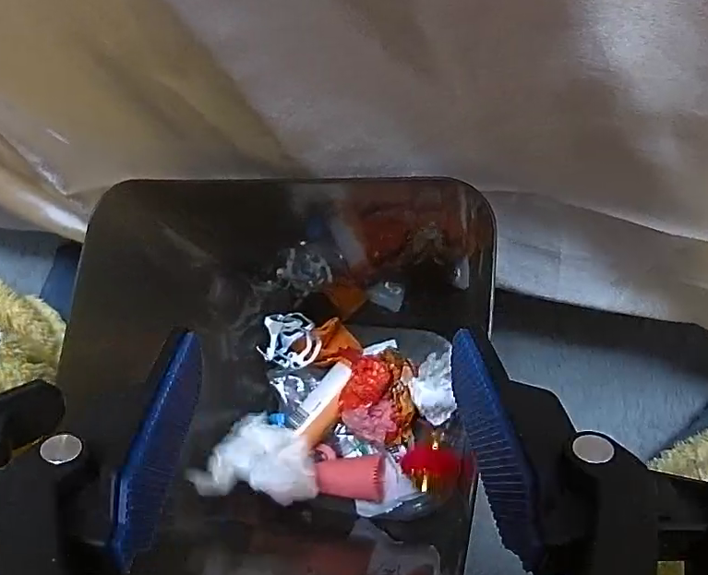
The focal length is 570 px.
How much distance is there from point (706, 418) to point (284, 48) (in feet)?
1.23

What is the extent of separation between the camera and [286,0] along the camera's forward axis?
0.14 m

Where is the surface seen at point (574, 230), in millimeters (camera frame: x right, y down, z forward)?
(95, -22, 230)

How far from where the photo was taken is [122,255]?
0.901 feet

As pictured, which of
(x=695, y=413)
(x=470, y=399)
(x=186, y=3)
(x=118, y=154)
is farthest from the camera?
(x=695, y=413)

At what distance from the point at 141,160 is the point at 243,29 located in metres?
0.13

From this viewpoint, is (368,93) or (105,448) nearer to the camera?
(105,448)

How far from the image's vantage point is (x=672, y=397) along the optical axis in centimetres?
36.0

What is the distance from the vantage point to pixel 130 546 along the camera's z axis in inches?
2.74

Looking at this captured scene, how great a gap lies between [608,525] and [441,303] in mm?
323

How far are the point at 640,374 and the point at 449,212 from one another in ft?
0.79

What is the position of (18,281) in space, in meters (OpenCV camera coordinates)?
(-0.369, 0.005, 0.551)

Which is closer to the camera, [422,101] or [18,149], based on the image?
[422,101]

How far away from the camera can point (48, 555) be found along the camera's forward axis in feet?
0.19

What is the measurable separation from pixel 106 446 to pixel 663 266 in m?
0.24

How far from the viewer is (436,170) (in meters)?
0.21

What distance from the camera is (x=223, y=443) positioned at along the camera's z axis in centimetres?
41.2

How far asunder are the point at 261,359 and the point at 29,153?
228mm

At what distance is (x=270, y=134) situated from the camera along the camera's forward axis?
0.689ft

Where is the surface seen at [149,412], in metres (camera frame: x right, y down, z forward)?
(-0.034, 0.022, 0.091)

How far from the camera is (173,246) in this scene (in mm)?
320

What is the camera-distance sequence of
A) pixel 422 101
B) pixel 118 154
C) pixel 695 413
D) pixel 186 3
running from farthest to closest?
pixel 695 413 → pixel 118 154 → pixel 422 101 → pixel 186 3

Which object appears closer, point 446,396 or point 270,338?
point 446,396
